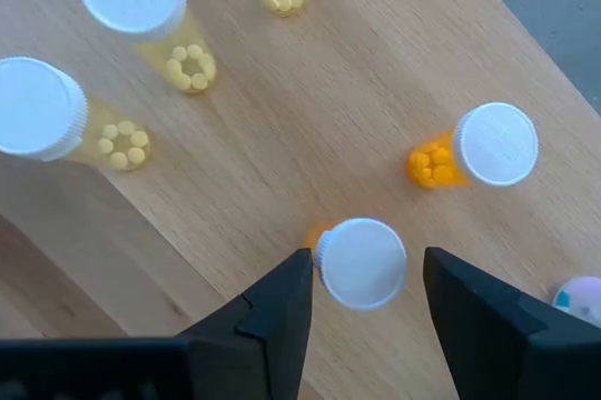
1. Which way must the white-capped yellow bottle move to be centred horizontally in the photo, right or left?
Right
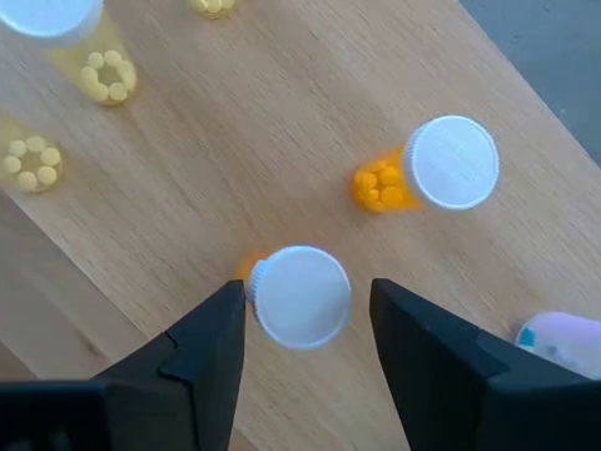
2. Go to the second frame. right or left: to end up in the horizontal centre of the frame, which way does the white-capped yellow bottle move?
Right
